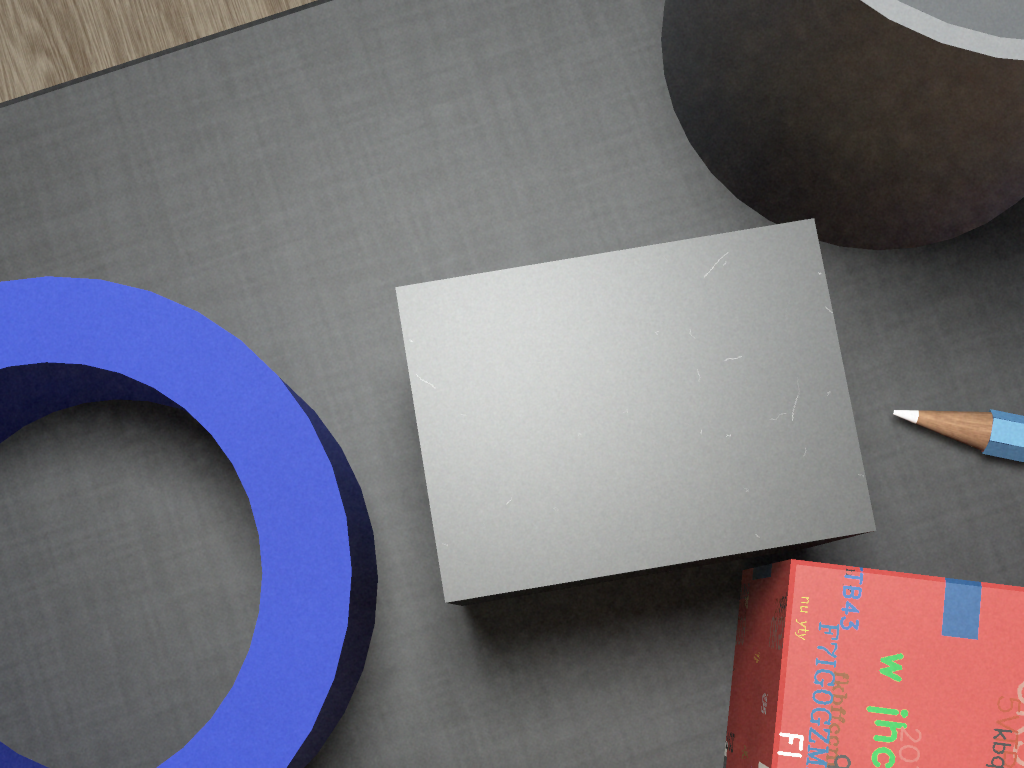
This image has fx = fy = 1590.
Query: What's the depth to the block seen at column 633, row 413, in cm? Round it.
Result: 26
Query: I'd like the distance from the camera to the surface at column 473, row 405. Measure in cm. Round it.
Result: 26
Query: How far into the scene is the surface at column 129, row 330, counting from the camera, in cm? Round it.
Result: 28
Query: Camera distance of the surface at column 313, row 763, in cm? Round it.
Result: 32
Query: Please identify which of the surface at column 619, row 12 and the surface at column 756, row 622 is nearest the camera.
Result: surface at column 756, row 622
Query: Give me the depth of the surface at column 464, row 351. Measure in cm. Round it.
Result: 26
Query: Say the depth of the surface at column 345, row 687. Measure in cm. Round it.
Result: 30
